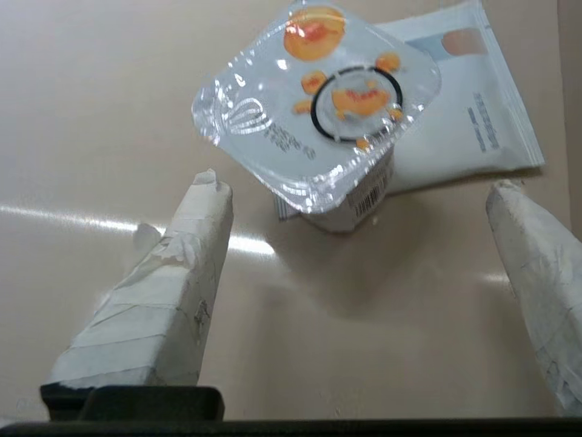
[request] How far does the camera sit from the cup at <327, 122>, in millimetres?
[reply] approx. 119mm
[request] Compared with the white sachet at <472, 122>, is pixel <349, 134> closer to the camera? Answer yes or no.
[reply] yes
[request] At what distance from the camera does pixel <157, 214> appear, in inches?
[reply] approx. 7.6in
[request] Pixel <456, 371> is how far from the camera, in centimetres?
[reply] approx. 14.6cm
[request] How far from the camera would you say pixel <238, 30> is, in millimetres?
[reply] approx. 235mm
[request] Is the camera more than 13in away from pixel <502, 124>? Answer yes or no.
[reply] no
